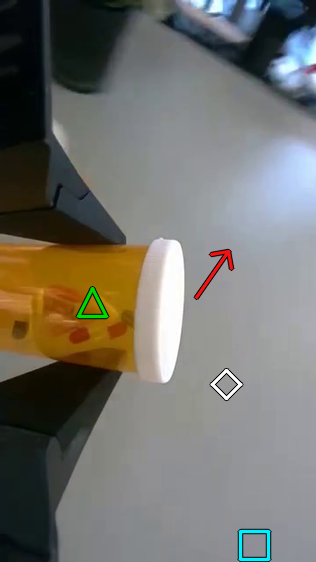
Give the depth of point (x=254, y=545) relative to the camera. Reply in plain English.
Point (x=254, y=545) is at a depth of 16.6 centimeters.
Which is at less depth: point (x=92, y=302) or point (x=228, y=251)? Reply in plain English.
The nearer to the camera, of point (x=92, y=302) and point (x=228, y=251), is point (x=92, y=302).
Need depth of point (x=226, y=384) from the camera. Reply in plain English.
Looking through the camera, point (x=226, y=384) is about 20.4 centimeters away.
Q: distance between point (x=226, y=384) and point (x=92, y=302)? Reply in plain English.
The distance separating point (x=226, y=384) and point (x=92, y=302) is roughly 15.9 centimeters.
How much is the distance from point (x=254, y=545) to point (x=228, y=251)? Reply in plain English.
Between point (x=254, y=545) and point (x=228, y=251), the distance is 20.7 centimeters.
